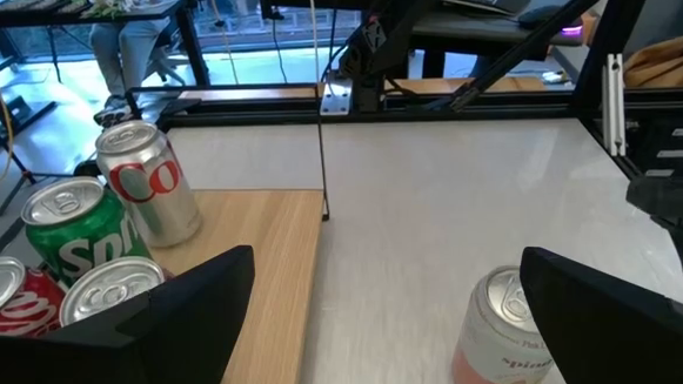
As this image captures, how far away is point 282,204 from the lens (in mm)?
436

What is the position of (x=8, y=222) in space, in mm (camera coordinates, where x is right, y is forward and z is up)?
(-1553, 1745, -143)

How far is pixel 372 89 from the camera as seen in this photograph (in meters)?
0.639

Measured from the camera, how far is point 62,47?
3.100 meters

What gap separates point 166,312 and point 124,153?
1.007ft

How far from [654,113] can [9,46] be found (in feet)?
13.793

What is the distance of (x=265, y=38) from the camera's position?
9.846 feet

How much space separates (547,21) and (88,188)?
0.608 metres

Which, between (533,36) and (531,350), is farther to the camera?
(533,36)

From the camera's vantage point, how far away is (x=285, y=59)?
111.28 inches

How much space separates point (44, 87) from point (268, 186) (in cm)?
331.4

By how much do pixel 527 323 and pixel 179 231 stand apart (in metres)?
0.322

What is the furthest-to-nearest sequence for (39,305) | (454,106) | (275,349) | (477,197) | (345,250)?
1. (454,106)
2. (477,197)
3. (345,250)
4. (275,349)
5. (39,305)

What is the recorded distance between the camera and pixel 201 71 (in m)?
2.221

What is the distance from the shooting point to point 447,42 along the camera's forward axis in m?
0.833

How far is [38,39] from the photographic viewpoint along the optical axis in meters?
3.074

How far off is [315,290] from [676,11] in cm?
318.0

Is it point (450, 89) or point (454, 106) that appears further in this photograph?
point (450, 89)

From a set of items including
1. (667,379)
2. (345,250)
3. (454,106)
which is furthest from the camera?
(454,106)

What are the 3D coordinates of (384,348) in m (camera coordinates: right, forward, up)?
(0.040, 0.347, -0.144)

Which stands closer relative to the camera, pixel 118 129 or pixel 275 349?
pixel 275 349

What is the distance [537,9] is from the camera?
81.8 centimetres

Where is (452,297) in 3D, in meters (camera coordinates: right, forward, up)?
(0.112, 0.386, -0.108)
